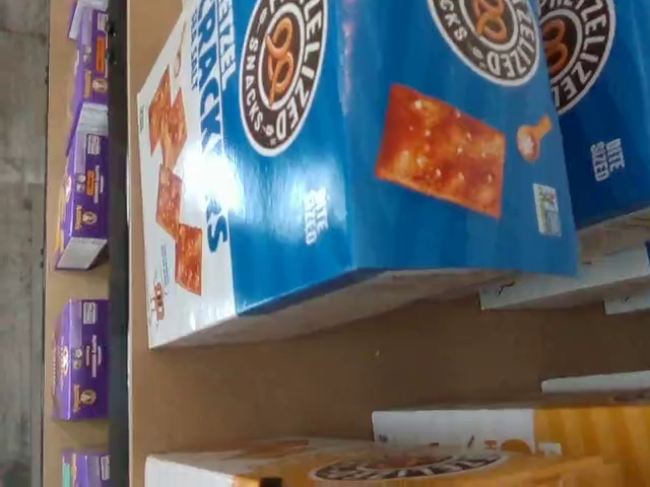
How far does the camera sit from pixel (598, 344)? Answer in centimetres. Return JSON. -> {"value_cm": 46.2}
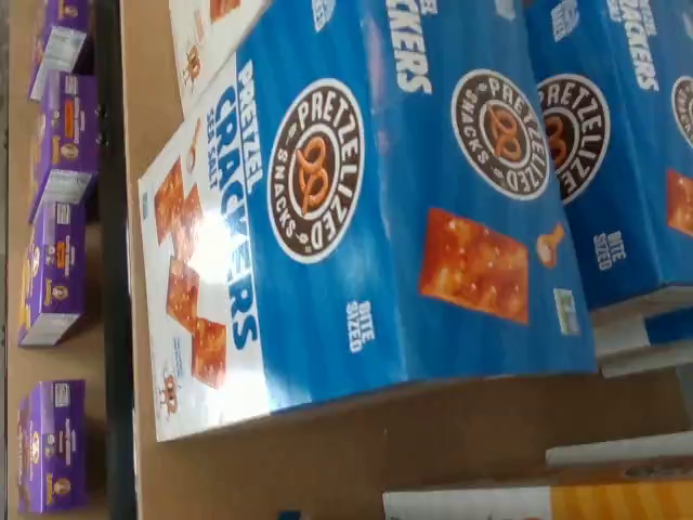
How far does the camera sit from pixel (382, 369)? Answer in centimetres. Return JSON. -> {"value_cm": 16.5}
